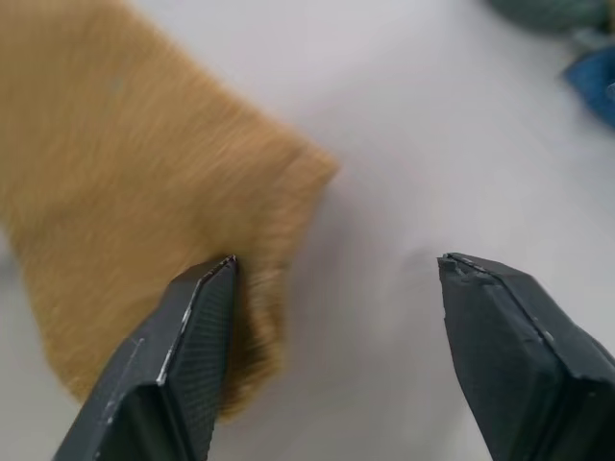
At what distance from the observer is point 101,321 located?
0.305 ft

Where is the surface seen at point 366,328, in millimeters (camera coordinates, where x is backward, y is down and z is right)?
(-103, 27, 17)

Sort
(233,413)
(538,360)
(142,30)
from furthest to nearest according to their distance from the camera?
(142,30)
(233,413)
(538,360)

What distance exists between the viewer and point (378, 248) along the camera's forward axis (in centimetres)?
11.6

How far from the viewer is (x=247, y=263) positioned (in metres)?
0.094

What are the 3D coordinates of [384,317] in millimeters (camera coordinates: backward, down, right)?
(-106, 24, 23)

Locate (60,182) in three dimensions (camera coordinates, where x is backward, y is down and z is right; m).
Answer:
(-0.102, -0.013, -0.066)

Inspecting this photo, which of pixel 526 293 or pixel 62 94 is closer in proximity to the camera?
pixel 526 293

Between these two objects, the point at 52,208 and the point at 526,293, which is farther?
the point at 52,208

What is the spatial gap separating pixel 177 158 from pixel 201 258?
0.097 feet

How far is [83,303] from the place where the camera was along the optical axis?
0.094 m

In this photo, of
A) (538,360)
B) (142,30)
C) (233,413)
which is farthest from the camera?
(142,30)

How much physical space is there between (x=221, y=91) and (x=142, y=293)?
0.062 metres

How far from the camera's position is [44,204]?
101 millimetres

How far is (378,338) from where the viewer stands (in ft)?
0.335

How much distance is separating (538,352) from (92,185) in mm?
109

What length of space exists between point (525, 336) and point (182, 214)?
0.267 feet

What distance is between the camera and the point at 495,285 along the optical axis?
0.074 metres

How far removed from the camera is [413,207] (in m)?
0.126

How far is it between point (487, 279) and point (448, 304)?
0.064ft

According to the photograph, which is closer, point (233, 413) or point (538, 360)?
point (538, 360)

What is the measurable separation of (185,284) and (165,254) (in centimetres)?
2.5

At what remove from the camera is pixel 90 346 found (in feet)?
0.302
